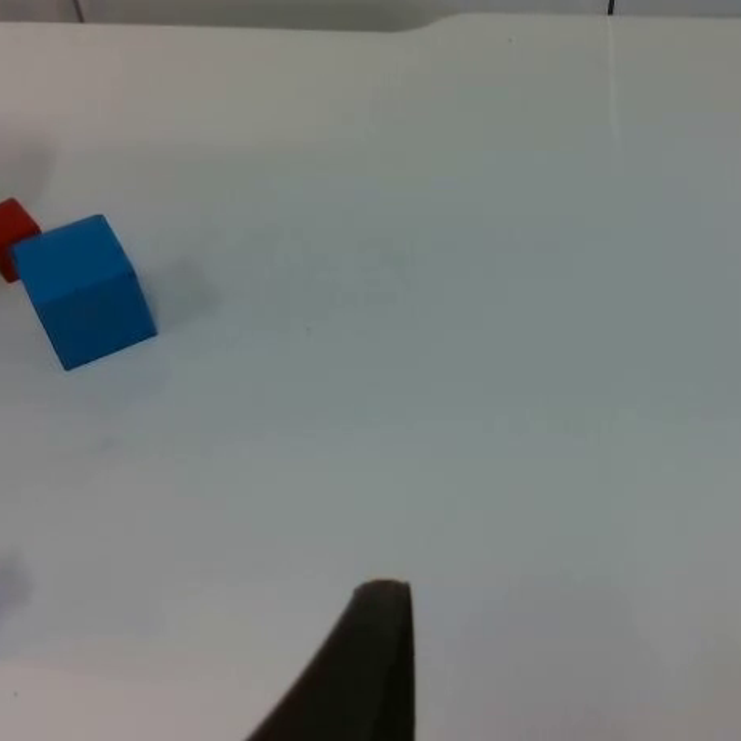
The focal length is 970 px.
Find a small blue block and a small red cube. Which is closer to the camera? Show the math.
Small blue block: pixel (77, 271), depth ≈ 48.0 cm
Small red cube: pixel (5, 223), depth ≈ 53.4 cm
Comparison: 48.0 < 53.4
Closer: small blue block
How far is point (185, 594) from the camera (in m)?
0.422
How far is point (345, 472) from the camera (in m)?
0.463
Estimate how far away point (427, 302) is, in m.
0.538
